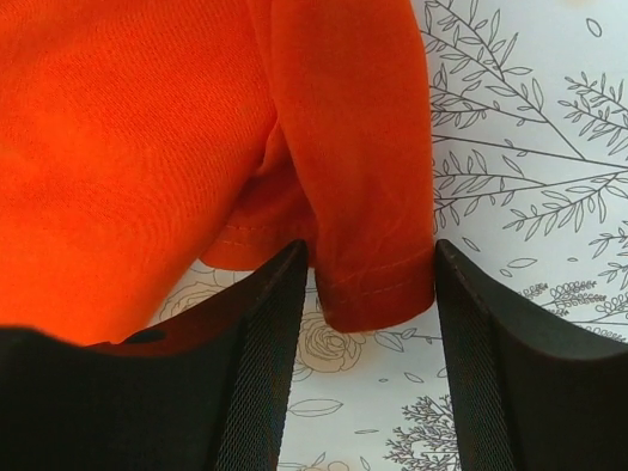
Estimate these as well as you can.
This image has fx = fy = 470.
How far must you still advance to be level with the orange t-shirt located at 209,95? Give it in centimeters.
roughly 1.8 centimeters
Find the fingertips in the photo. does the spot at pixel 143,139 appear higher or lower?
higher
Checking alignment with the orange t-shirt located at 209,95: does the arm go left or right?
left
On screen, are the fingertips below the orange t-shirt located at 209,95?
yes
